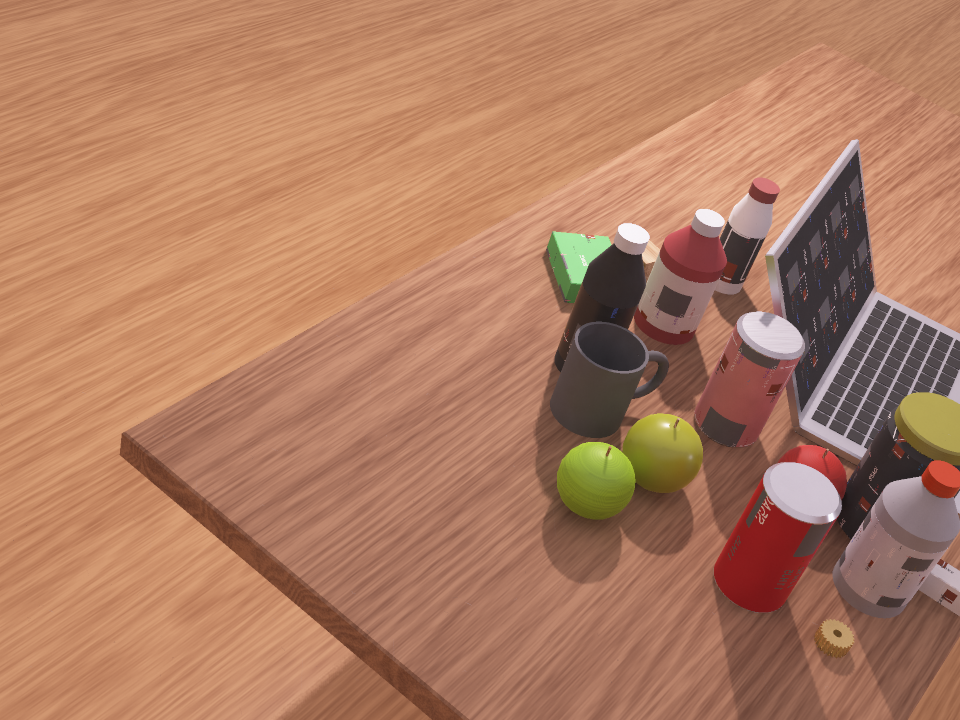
The bottle at (683,280) further away than the can at (776,536)?
[A] No [B] Yes

B

What's the spatial distance between the surface at (693,378) and the can at (776,536)? Report lengths in feet. Round it.

1 foot

What's the z-distance of the mug at (597,388) from the camera?
[A] 4 feet [B] 15 feet [C] 2 feet [D] 8 feet

A

The surface at (810,58) or the laptop at (850,322): which one is farther away from the camera?
[A] the laptop at (850,322) [B] the surface at (810,58)

B

If you stretched a string from the surface at (869,261) straight to the bottle at (683,280), how long would it be?
[A] 2 feet [B] 1 foot

B

In this picture, how far from the camera is the surface at (693,378)?
[A] 21 feet [B] 9 feet [C] 4 feet [D] 45 feet

C

Find the distance between the surface at (941,611) and the camera.
[A] 2 feet [B] 4 feet

B

how far away is the surface at (869,261) from the camera in this shot
[A] 11 feet [B] 5 feet

B

